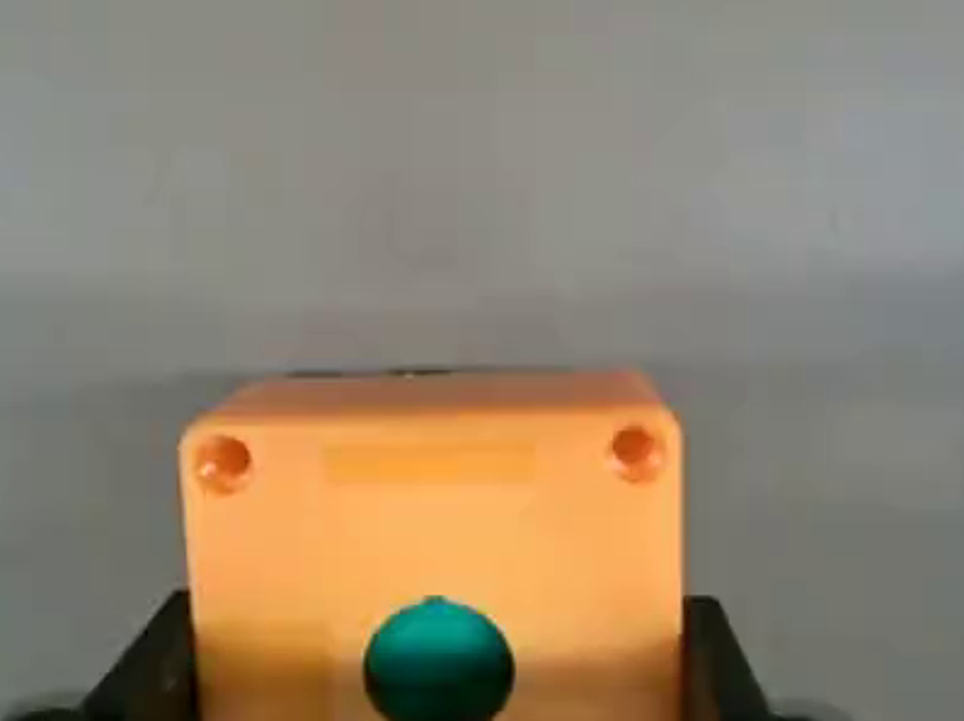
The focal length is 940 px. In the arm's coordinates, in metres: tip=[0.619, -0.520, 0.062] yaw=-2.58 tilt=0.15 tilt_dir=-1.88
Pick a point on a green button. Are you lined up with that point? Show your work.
Green button: at (437, 666)
Where the gripper would land: (451, 622)
Offset right in the picture ≈ -0.003 m
Offset up in the picture ≈ -0.001 m
Picture right, in the arm's axes = (cos(yaw), sin(yaw)) = (cos(-2.58), sin(-2.58)) = (-0.846, -0.533)
Picture up, in the arm's axes = (-sin(yaw), cos(yaw)) = (0.533, -0.846)
Move = offset right × picture right + offset up × picture up = -0.003 × (-0.846, -0.533) + (-0.001) × (0.533, -0.846) = (0.002, 0.002) m
Target = tip + move = (0.619, -0.520) + (0.002, 0.002) = (0.621, -0.518) m
Distance to move = √(0.002² + 0.002²) = 0.003 m
Lined up (within 0.02 m)? 0.003 < 0.02, so yes
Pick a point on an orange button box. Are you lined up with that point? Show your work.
Orange button box: at (432, 521)
Where the gripper would land: (451, 622)
Offset right in the picture ≈ -0.003 m
Offset up in the picture ≈ 0.021 m
Picture right, in the arm's axes = (cos(yaw), sin(yaw)) = (cos(-2.58), sin(-2.58)) = (-0.846, -0.533)
Picture up, in the arm's axes = (-sin(yaw), cos(yaw)) = (0.533, -0.846)
Move = offset right × picture right + offset up × picture up = -0.003 × (-0.846, -0.533) + 0.021 × (0.533, -0.846) = (0.014, -0.016) m
Target = tip + move = (0.619, -0.520) + (0.014, -0.016) = (0.633, -0.536) m
Distance to move = √(0.014² + (-0.016)²) = 0.021 m
Lined up (within 0.02 m)? 0.021 ≥ 0.02, so no
